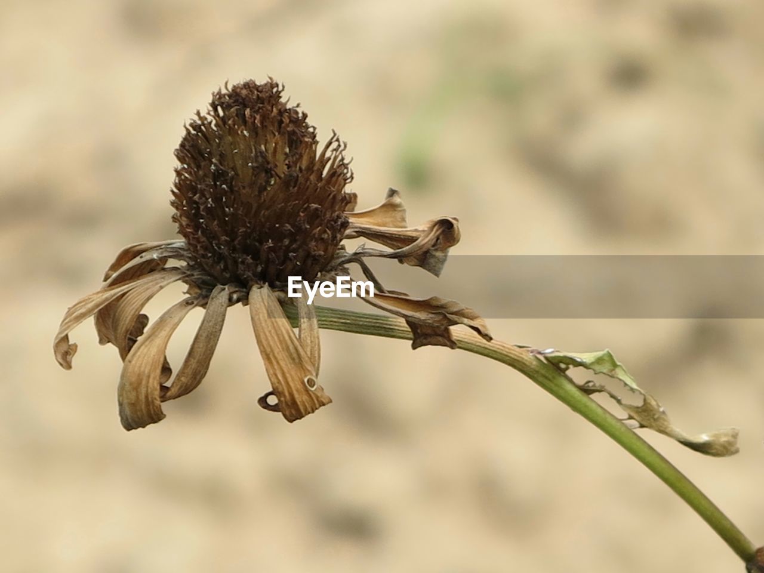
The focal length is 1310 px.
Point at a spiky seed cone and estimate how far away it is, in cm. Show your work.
Position in the image: (258, 190)
Edge pixels: (234, 86), (283, 284)
Apparent size = √((283 − 234)² + (284 − 86)²) = 204 px
Physical size ≈ 3.0 cm
Distance from the camera = focal length × physical size ÷ apparent size = 1310 × 3.0 ÷ 204 = 19.3 cm
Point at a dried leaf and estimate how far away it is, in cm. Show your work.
Position in the image: (643, 401)
Edge pixels: (545, 351), (732, 453)
Apparent size = √((732 − 545)² + (453 − 351)²) = 213 px
Physical size ≈ 3.0 cm
Distance from the camera = focal length × physical size ÷ apparent size = 1310 × 3.0 ÷ 213 = 18.5 cm
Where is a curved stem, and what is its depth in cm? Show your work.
Position in the image: (567, 398)
Edge pixels: (289, 310), (751, 543)
Apparent size = √((751 − 289)² + (543 − 310)²) = 517 px
Physical size ≈ 7.2 cm
Distance from the camera = focal length × physical size ÷ apparent size = 1310 × 7.2 ÷ 517 = 18.2 cm
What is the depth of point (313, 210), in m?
0.20
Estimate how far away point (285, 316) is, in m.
0.19
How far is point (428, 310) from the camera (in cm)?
18.6
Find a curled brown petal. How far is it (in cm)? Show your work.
Position in the image: (284, 358)
Edge pixels: (255, 286), (305, 415)
Apparent size = √((305 − 255)² + (415 − 286)²) = 138 px
Physical size ≈ 1.9 cm
Distance from the camera = focal length × physical size ÷ apparent size = 1310 × 1.9 ÷ 138 = 18.0 cm
